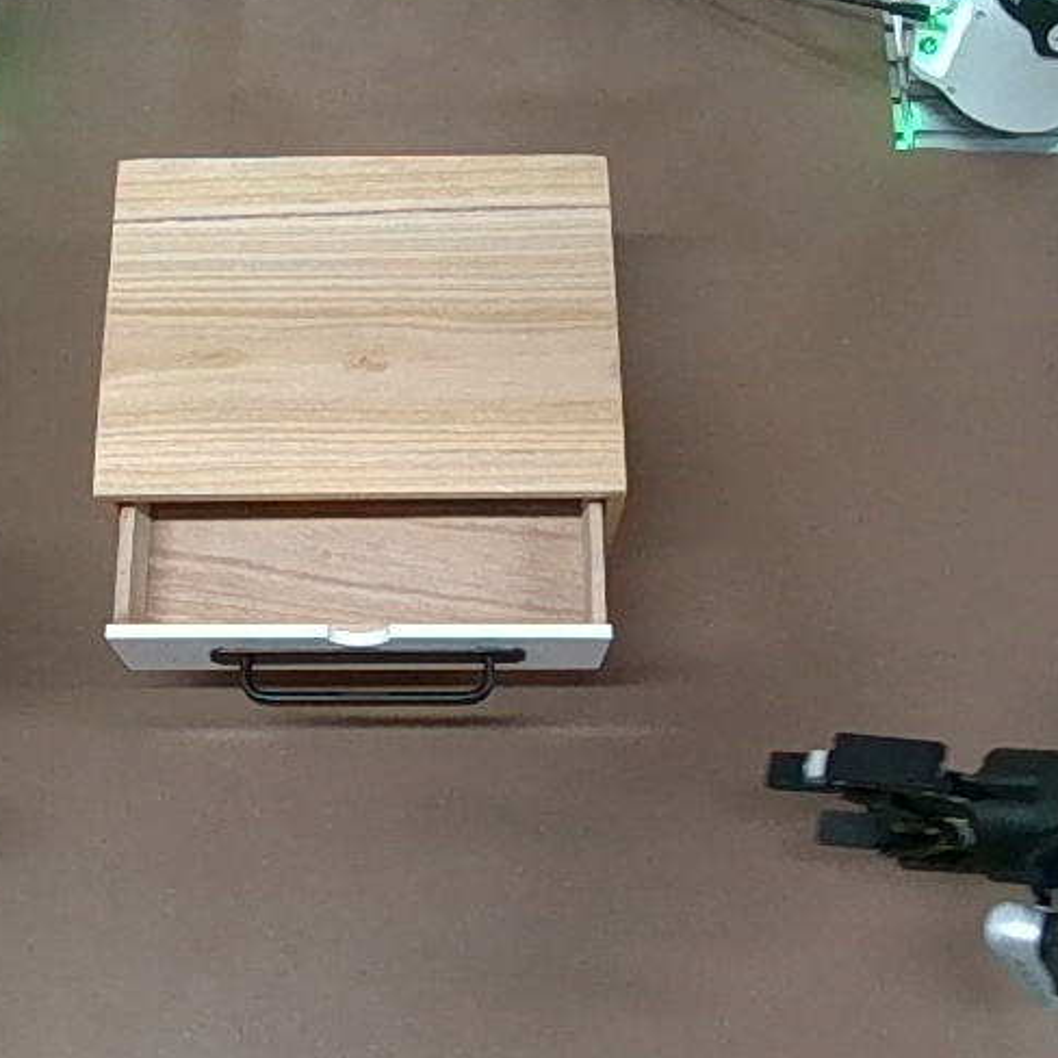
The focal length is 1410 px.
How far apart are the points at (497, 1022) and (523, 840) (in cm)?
13.3
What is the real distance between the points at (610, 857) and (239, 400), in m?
0.433
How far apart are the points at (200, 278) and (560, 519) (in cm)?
29.9
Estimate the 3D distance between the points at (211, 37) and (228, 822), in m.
0.720
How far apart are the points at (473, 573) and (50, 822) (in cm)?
37.4
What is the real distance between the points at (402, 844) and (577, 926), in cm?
14.3
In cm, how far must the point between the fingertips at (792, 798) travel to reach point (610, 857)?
23.3
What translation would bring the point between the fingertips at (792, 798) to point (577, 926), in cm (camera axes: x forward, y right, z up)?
19.0, -10.8, -11.9
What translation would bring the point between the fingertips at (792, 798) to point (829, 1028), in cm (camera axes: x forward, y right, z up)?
16.6, 7.0, -18.7
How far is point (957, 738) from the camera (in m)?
1.082
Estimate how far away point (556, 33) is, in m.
1.284
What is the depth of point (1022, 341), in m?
1.194
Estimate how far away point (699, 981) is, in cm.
102.7
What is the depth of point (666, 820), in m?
1.063
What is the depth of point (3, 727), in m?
1.090
